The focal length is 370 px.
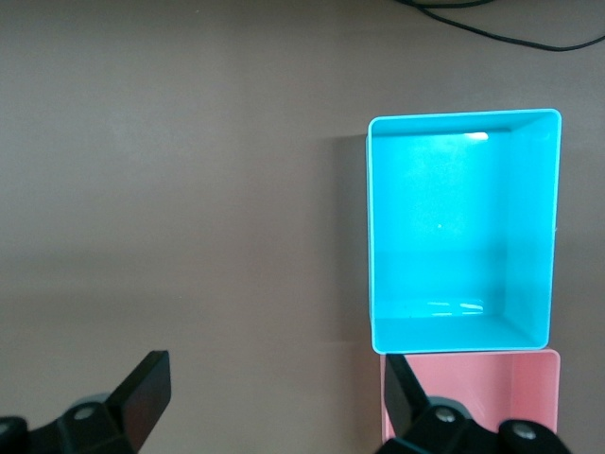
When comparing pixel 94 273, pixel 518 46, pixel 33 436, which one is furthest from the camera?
pixel 94 273

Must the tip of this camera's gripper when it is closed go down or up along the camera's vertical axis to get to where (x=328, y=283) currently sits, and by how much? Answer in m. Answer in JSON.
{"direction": "down", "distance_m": 0.029}

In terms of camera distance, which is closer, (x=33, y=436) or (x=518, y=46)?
(x=33, y=436)

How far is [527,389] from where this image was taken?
56.5 cm

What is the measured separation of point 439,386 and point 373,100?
479 mm

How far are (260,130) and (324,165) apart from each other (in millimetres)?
113

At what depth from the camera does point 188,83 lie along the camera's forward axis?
0.562 m

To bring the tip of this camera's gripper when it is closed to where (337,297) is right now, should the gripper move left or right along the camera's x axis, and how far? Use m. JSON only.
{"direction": "right", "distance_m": 0.065}

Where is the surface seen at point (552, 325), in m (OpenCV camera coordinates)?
(0.403, 0.158, 0.590)

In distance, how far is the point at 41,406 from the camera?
64.5cm

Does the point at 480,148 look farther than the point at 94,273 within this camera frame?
No

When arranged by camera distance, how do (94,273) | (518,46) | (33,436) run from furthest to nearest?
(94,273), (518,46), (33,436)

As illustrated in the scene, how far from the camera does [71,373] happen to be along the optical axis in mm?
635

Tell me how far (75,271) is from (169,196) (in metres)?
0.211

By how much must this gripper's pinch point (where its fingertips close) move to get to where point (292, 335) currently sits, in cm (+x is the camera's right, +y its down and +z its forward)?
(-1.0, 11.8, 44.6)

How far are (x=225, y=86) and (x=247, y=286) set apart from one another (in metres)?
0.317

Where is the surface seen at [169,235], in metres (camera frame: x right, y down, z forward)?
(-0.220, 0.012, 0.595)

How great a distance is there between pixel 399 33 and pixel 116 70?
436 millimetres

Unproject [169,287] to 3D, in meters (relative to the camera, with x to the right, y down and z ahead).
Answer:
(-0.225, 0.097, 0.607)

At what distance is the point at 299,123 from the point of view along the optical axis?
56.3cm

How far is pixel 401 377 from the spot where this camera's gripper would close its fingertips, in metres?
0.059

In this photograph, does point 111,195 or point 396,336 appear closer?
point 396,336

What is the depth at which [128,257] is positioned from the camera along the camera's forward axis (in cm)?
60.3

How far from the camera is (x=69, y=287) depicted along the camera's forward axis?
614mm

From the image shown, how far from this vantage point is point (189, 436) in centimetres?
64.3

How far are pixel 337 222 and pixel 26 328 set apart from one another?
566 millimetres

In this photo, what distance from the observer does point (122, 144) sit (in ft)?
1.898
